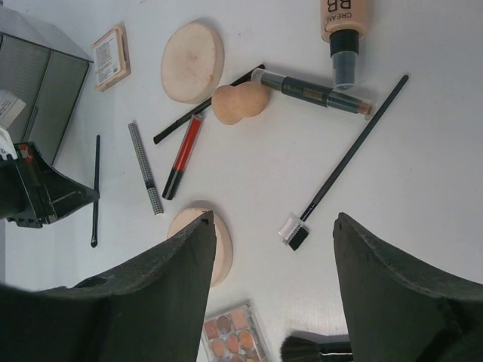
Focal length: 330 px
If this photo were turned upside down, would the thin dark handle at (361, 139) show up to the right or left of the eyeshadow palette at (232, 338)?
left

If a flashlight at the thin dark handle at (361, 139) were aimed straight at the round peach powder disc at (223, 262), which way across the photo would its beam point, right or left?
left

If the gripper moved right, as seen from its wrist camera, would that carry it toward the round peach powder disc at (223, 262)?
no

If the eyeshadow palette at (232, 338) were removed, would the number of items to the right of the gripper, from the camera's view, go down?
no

